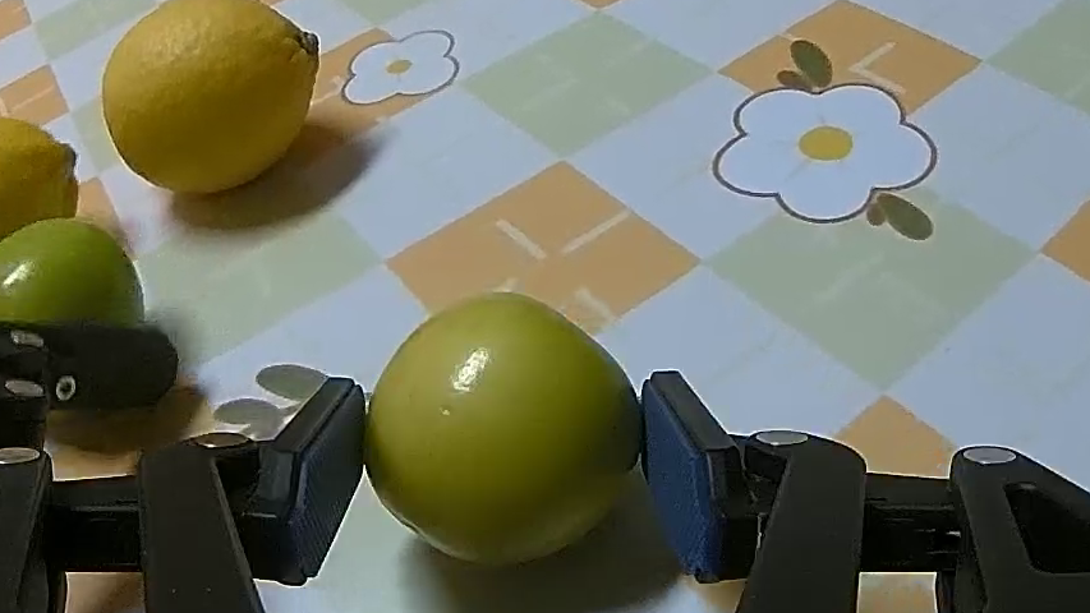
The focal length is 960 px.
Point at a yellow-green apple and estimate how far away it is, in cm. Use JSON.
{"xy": [502, 428], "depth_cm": 12.9}
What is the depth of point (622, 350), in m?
0.204
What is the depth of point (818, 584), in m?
0.070
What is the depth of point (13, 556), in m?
0.067
